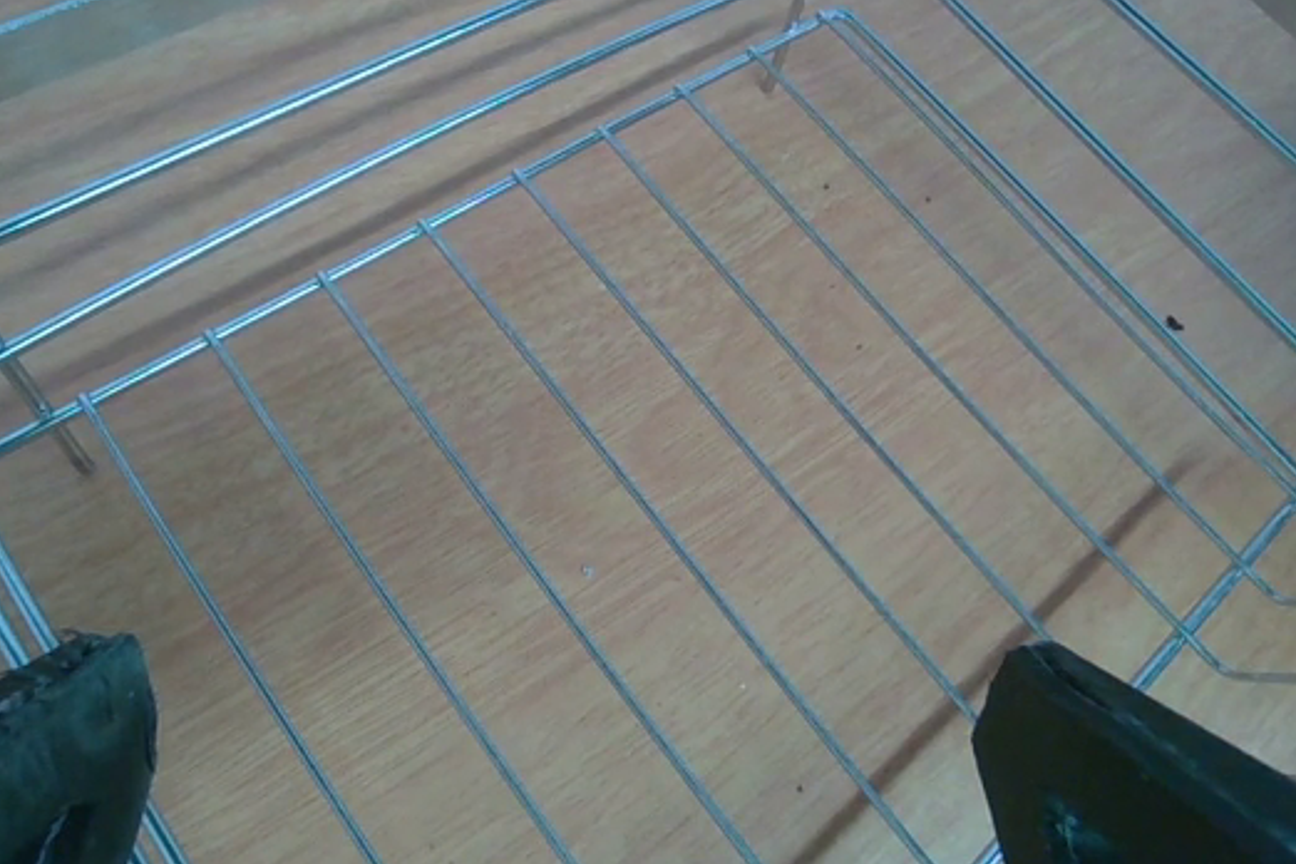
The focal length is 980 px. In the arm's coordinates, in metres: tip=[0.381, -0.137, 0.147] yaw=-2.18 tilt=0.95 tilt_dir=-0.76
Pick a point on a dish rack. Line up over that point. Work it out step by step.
Dish rack: pixel (674, 537)
Spot straight below the gripper: (440, 783)
Error right in the picture ≈ 0.056 m
Error up in the picture ≈ 0.058 m
Picture right, in the arm's axes = (cos(yaw), sin(yaw)) = (cos(-2.18), sin(-2.18)) = (-0.572, -0.820)
Picture up, in the arm's axes = (-sin(yaw), cos(yaw)) = (0.820, -0.572)
Move = error right * picture right + error up * picture up = 0.056 * (-0.572, -0.820) + 0.058 * (0.820, -0.572) = (0.016, -0.079) m
Target = tip + move = (0.381, -0.137) + (0.016, -0.079) = (0.397, -0.216) m
Distance to move = sqrt(0.016^2 + (-0.079)^2) = 0.081 m
Already lined up (within 0.02 m)? 0.081 >= 0.02, so no
